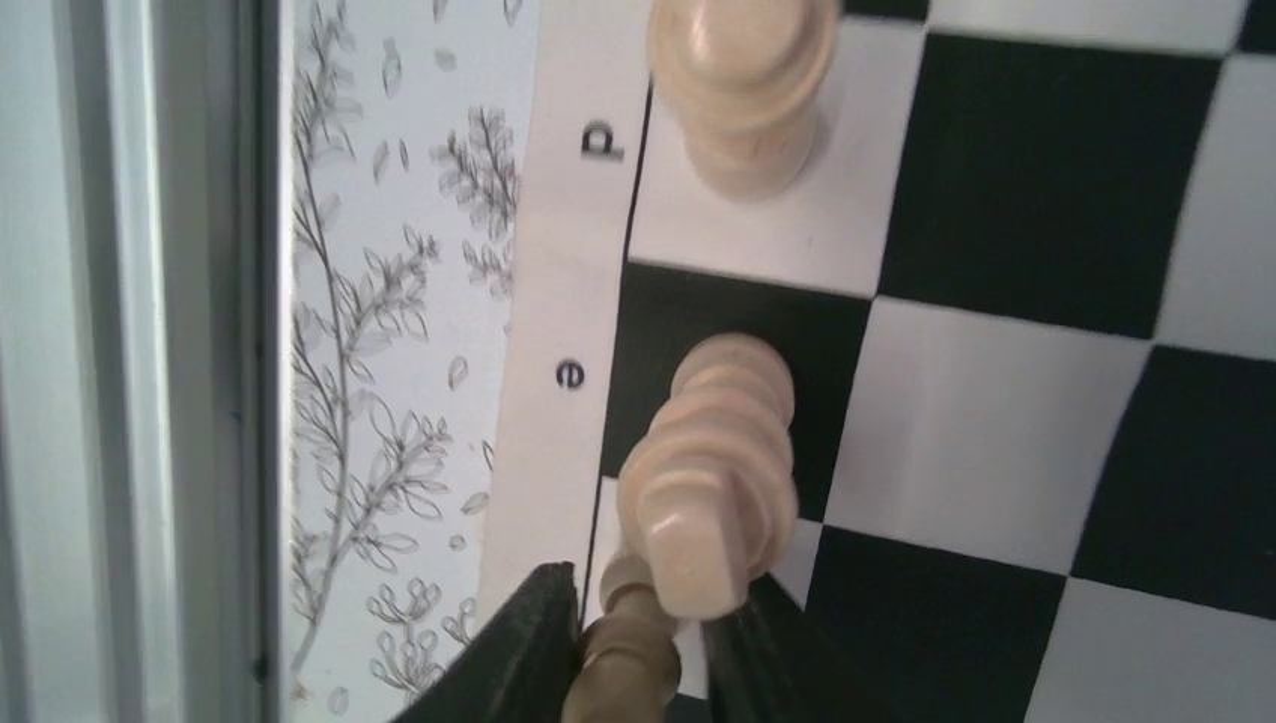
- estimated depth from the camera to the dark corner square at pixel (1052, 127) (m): 0.086
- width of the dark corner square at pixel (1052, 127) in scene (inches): 1.4
